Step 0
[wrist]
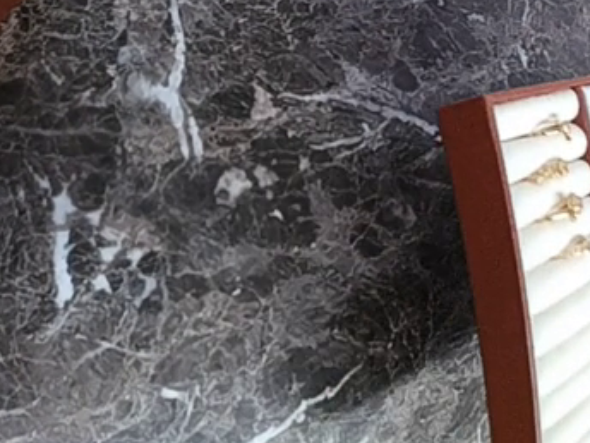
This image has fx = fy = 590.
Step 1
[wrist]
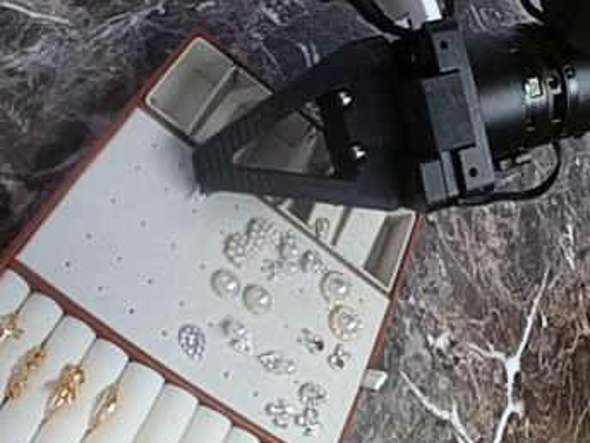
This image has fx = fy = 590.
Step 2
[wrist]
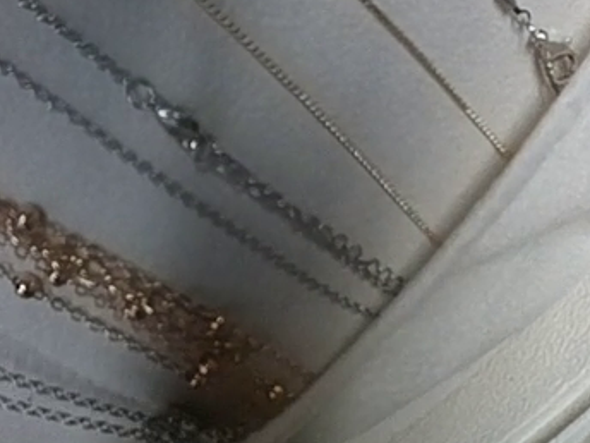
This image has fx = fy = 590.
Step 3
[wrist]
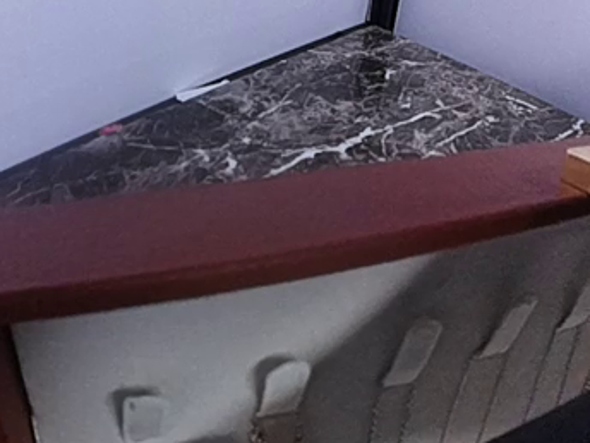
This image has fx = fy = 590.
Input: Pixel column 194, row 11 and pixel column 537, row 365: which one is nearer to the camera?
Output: pixel column 537, row 365
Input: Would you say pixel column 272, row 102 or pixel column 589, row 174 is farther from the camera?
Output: pixel column 272, row 102
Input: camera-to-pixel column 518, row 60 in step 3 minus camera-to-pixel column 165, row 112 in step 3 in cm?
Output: about 20.1 cm
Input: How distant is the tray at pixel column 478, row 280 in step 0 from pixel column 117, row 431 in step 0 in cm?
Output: about 13.5 cm
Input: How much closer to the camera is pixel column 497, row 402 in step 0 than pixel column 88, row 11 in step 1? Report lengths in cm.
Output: 7.5 cm
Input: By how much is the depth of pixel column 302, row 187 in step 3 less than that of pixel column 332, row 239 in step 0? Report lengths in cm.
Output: 15.7 cm
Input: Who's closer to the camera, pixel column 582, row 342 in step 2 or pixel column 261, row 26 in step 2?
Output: pixel column 261, row 26 in step 2
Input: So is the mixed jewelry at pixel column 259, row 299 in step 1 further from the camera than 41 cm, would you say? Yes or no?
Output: no
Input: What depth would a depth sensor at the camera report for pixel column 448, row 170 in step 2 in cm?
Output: about 8.8 cm
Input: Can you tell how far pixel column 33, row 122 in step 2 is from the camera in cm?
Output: about 6.3 cm
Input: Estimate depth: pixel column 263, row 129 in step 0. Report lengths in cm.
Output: about 23.5 cm
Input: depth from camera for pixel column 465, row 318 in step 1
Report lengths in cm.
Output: about 34.3 cm
